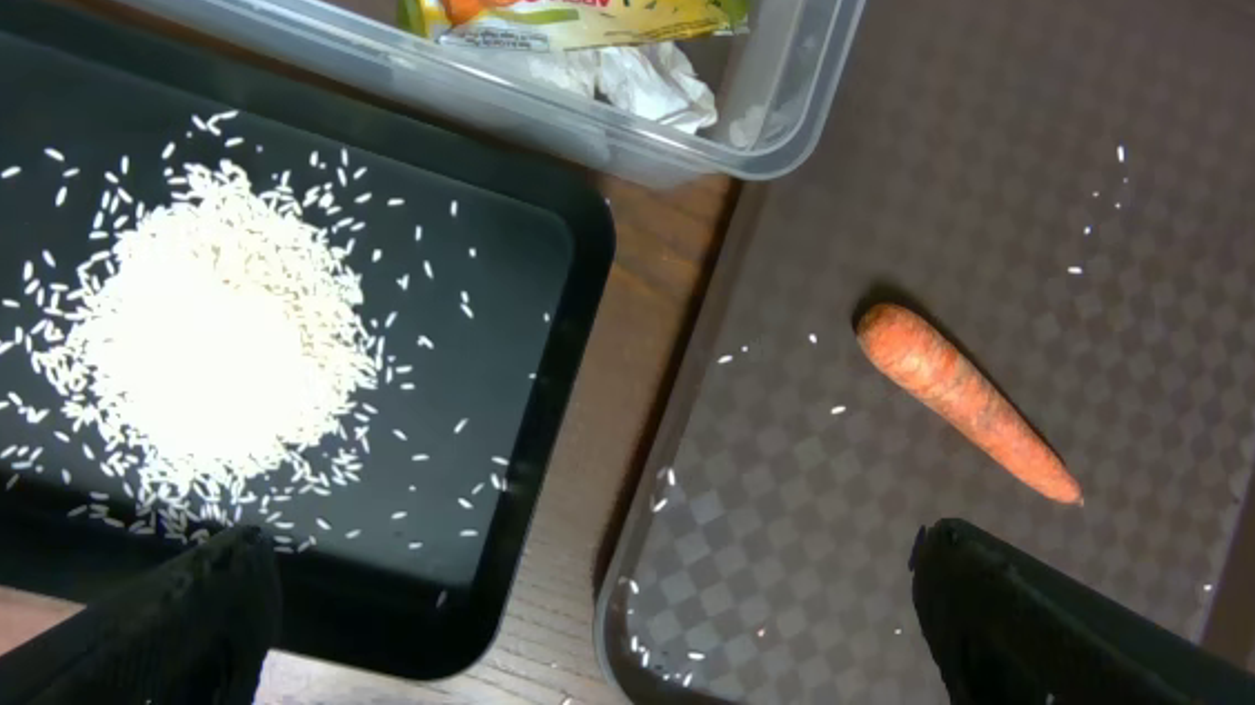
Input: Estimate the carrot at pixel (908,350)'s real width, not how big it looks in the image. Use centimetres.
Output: 2.4 centimetres.
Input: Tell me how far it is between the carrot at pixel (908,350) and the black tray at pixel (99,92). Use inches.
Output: 13.2 inches.
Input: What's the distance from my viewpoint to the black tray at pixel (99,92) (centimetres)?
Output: 27.0 centimetres.
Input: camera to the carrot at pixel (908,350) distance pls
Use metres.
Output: 0.301 metres.
